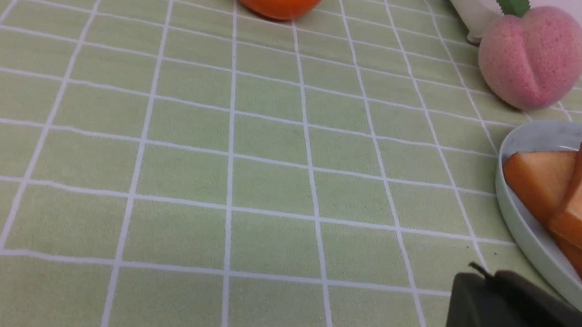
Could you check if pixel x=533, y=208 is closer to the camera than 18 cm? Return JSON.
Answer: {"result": false}
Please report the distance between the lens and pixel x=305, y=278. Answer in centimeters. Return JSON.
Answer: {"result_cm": 23.2}
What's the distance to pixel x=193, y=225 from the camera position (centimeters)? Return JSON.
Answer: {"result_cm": 23.7}
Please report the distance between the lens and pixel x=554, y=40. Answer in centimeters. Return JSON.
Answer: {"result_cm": 36.2}
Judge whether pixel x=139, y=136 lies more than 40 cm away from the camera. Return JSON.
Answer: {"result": false}
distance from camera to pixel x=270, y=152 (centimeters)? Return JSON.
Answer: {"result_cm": 28.9}
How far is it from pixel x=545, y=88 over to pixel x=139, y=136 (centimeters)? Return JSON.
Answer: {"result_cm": 28.6}
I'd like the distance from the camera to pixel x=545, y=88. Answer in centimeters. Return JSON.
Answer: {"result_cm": 36.8}
